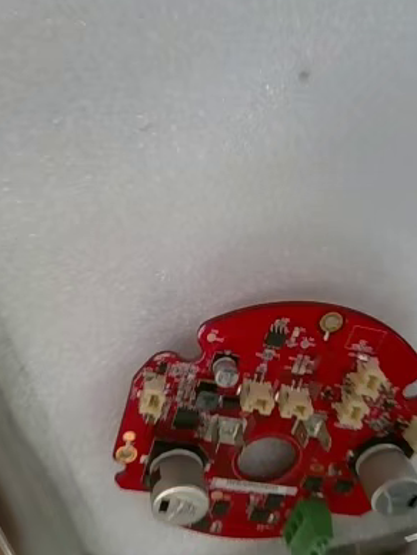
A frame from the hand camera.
Find out if the circuit board at pixel (274, 420) is farther than 0.09 metres from the camera
Yes.
Camera distance of the spot at (323, 174)? Round it. Answer in a sentence.
The z-distance from the camera to the spot at (323, 174) is 0.15 metres.
please estimate depth for the spot at (127, 42)
Round it. Answer in a sentence.
Seen from the camera, the spot at (127, 42) lies at a depth of 0.14 metres.
Find the distance between the spot at (63, 460) and the camera. Round it. Answer in a sentence.
From the lens, the spot at (63, 460) is about 0.16 metres away.
I need the actual distance from the spot at (384, 298) to the circuit board at pixel (274, 420), not the on-screen one. Round it. Answer in a sentence.
The distance of the spot at (384, 298) from the circuit board at pixel (274, 420) is about 0.05 metres.
Quick one: depth of the spot at (409, 323)? Round it. Answer in a sentence.
The range from the camera to the spot at (409, 323) is 0.17 metres.
